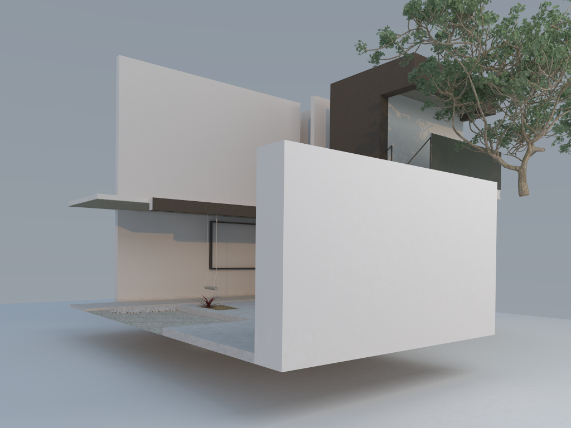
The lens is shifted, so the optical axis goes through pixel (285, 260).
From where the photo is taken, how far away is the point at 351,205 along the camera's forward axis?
5596mm

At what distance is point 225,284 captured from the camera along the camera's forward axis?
13447 mm

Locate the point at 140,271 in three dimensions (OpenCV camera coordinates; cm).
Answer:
(-352, 27, 1193)

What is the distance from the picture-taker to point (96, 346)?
9.64m

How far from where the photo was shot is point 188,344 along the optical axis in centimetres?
1006

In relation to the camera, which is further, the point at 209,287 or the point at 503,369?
the point at 209,287

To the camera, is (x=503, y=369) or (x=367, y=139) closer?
(x=503, y=369)

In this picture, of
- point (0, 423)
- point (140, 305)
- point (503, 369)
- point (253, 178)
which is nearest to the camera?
point (0, 423)

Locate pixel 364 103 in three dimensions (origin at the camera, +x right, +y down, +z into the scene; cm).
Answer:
(199, -394, 1235)

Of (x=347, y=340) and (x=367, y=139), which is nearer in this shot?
(x=347, y=340)

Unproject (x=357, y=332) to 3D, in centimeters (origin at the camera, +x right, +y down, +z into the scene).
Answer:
(83, 83, 569)

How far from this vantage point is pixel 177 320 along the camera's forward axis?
8.89 metres

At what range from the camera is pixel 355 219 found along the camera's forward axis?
564cm

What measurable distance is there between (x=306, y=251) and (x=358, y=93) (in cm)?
858

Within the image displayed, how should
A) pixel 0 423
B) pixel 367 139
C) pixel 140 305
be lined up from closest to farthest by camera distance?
pixel 0 423
pixel 140 305
pixel 367 139

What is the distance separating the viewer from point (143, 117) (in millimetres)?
11929

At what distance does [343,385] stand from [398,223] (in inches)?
96.4

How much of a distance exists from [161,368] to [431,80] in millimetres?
7126

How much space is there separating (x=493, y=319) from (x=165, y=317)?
5.67m

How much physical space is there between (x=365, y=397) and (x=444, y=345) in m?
4.51

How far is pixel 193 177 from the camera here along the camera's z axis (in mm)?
12788

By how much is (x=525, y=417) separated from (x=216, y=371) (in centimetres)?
437

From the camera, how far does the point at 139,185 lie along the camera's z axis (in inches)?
468
